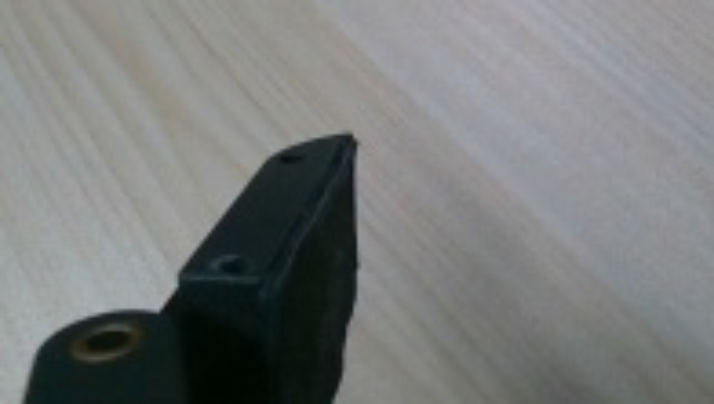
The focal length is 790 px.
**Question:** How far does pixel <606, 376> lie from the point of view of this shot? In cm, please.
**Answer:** about 12.8 centimeters

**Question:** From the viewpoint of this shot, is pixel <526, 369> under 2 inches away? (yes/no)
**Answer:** no

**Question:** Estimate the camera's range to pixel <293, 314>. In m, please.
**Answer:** about 0.075 meters

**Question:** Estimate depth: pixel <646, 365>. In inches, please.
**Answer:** about 5.0 inches

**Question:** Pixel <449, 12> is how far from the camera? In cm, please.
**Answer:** about 16.6 centimeters

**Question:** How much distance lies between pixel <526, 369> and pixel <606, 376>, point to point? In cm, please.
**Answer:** about 1.3 centimeters

